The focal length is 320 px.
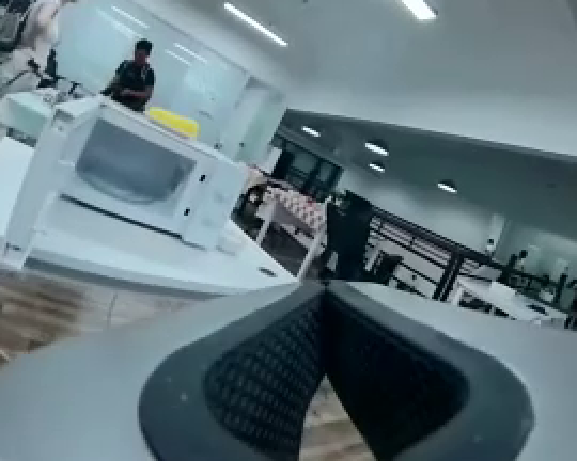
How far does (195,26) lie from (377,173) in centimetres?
446.0

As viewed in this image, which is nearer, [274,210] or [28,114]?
[28,114]

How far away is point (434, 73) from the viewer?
350.7cm

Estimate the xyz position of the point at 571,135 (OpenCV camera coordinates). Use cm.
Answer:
(264.6, -71.4, 228.5)

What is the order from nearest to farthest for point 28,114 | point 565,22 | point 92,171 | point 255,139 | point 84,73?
point 92,171 → point 28,114 → point 565,22 → point 84,73 → point 255,139

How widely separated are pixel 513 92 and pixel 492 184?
2.769 metres

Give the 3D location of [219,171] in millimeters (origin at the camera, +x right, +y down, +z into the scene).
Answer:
(-187, -151, 853)

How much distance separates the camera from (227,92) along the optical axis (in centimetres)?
545.5

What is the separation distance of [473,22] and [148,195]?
13.499 feet

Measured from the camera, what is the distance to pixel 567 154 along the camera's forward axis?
2330mm

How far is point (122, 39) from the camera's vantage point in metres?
4.462

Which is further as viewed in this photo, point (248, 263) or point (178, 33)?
point (178, 33)

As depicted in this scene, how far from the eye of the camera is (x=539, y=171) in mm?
4735

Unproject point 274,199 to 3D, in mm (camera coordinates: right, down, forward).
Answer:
(-165, -355, 3803)

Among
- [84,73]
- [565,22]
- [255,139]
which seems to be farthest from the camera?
[255,139]

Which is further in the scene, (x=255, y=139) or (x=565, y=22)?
(x=255, y=139)

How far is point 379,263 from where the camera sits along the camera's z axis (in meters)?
4.058

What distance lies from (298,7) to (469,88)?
12.197ft

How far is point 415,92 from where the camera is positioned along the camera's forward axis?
3729mm

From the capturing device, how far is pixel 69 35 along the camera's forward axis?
4.066 m

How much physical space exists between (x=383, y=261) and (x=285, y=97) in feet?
11.787

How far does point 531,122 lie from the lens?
2.590 m

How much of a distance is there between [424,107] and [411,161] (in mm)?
2234
